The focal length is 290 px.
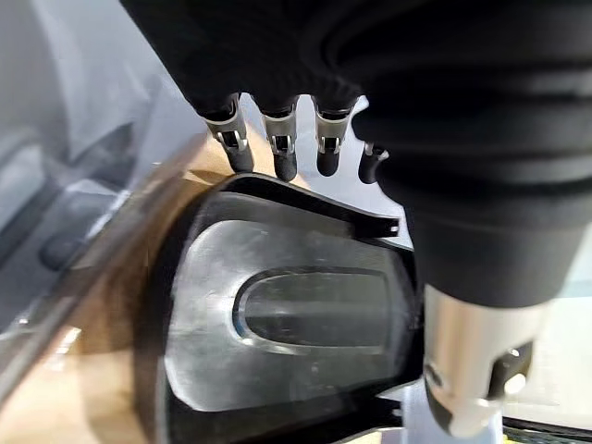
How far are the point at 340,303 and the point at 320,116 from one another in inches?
5.32

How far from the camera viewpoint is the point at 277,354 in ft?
0.569

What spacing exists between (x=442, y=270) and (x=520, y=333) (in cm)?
2.2

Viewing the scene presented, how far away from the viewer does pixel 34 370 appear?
0.108 meters

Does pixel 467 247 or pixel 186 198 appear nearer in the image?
pixel 467 247

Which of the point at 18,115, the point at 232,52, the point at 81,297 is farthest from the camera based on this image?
the point at 18,115

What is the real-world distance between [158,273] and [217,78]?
0.097 m

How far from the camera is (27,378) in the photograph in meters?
0.106

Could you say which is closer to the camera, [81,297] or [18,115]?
[81,297]

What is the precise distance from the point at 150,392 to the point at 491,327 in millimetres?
130

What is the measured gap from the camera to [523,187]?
48mm

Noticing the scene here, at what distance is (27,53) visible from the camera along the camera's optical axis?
179 mm

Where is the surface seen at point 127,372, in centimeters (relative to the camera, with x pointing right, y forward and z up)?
(-7.5, 12.5, -5.7)

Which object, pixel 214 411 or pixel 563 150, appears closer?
pixel 563 150

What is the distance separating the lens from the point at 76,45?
0.205m

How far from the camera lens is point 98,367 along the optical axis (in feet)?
0.390

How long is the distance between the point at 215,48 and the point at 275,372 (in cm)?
15.9

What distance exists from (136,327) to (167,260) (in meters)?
0.033

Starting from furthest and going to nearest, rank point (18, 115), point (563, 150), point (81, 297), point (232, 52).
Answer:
point (18, 115) > point (81, 297) > point (232, 52) > point (563, 150)

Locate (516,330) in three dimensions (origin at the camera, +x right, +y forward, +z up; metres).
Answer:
(0.046, 0.062, -0.020)

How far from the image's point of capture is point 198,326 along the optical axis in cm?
14.6

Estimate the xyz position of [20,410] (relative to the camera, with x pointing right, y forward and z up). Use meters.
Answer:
(-0.100, 0.101, -0.061)

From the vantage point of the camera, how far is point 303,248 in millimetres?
210
